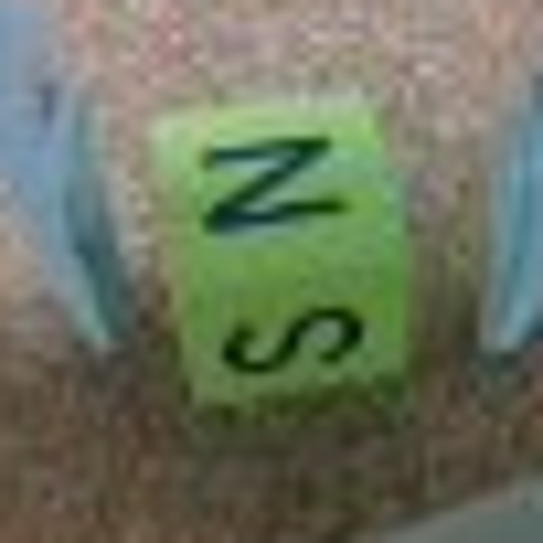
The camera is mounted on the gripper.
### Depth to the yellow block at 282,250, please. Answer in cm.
16.5 cm

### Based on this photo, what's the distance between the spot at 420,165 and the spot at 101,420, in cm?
6.9 cm

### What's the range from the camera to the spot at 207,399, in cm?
16.8 cm

